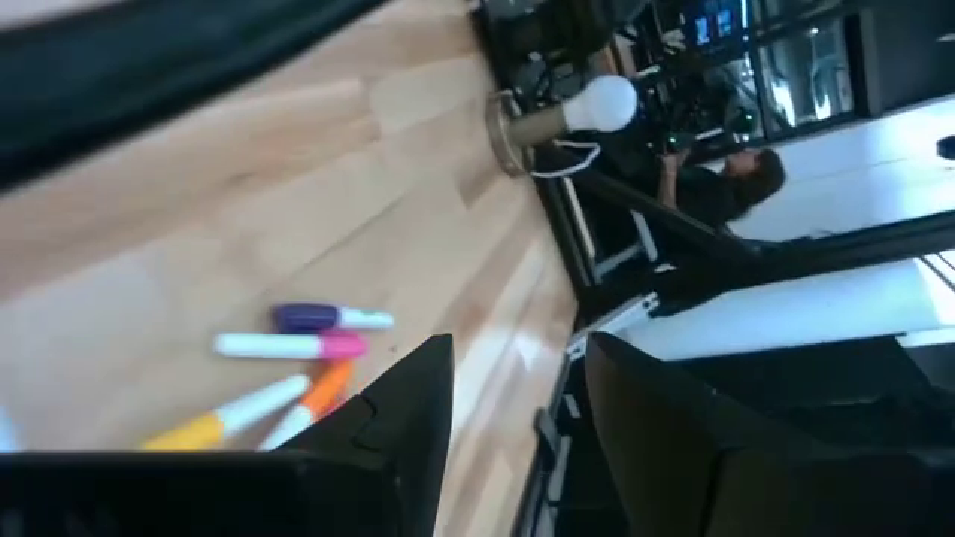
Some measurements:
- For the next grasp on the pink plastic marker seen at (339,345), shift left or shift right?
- left
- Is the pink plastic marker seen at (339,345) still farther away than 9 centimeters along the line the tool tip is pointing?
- yes
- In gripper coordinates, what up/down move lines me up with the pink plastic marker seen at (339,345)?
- 6.7 centimeters down
